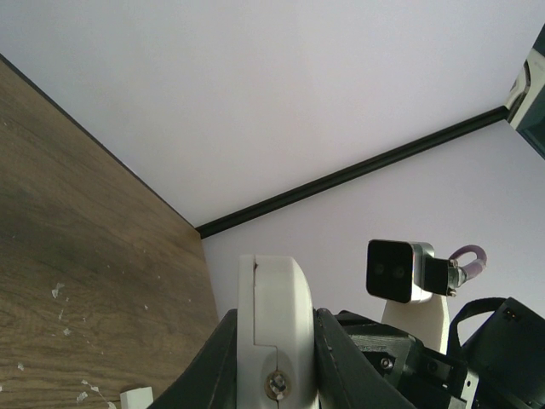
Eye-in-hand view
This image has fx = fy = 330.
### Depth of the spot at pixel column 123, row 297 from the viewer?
47.0 centimeters

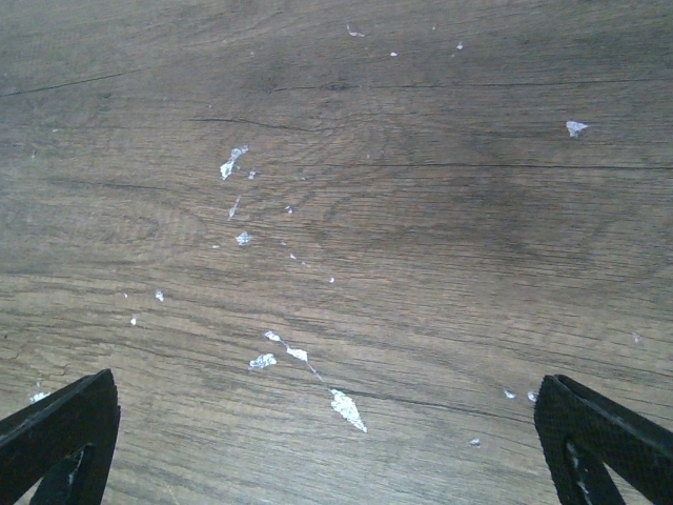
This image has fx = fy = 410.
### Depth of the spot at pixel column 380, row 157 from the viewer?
20.7 centimeters

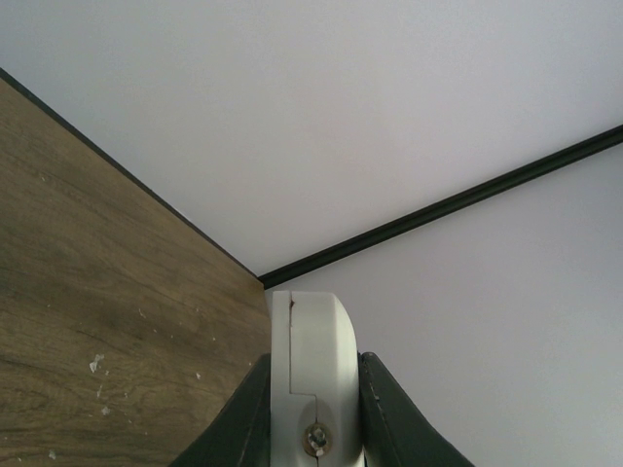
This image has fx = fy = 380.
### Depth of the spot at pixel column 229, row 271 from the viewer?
77.2 centimeters

